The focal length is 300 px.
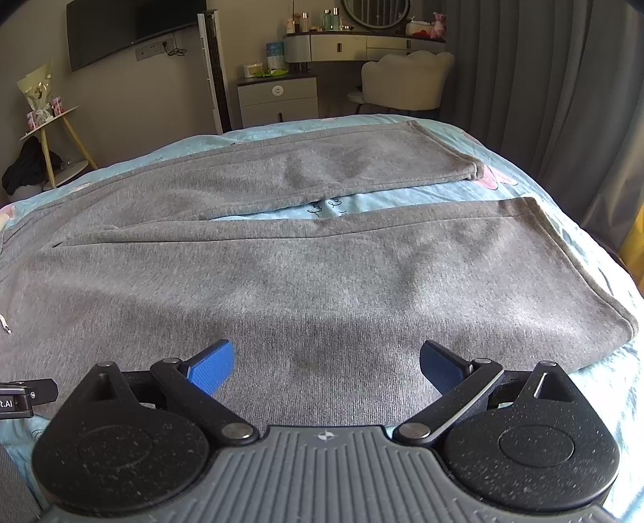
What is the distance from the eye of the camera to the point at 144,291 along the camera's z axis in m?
0.250

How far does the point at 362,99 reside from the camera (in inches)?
50.63

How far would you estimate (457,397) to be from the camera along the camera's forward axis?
0.069 m

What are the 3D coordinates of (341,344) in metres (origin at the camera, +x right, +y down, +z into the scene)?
(0.011, 0.051, 0.212)

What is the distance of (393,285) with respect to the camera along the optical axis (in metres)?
0.252

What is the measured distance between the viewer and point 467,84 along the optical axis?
116.4cm

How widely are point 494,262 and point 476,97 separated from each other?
1.324m

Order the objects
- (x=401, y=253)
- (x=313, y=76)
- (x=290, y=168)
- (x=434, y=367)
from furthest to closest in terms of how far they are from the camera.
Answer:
1. (x=313, y=76)
2. (x=290, y=168)
3. (x=401, y=253)
4. (x=434, y=367)

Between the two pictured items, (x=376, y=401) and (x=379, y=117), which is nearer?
(x=376, y=401)

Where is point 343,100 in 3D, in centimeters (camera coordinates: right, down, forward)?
(9.2, -91.7, 141.1)

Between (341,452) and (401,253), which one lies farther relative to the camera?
(401,253)

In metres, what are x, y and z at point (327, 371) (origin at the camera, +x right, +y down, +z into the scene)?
(0.001, 0.067, 0.200)

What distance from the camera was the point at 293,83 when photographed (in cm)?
122.0

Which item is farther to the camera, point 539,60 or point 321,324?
point 539,60

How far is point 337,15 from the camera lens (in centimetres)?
116.3

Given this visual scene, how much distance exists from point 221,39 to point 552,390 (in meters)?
1.876

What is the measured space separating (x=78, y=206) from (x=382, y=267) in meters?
0.551

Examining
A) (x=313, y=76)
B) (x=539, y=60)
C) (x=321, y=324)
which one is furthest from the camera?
(x=313, y=76)

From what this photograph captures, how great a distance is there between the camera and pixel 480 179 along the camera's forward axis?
0.400 meters

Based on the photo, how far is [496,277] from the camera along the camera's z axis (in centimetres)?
25.5

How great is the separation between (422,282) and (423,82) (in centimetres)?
124.7

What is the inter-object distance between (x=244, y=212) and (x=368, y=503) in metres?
0.345

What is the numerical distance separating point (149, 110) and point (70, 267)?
1725 mm
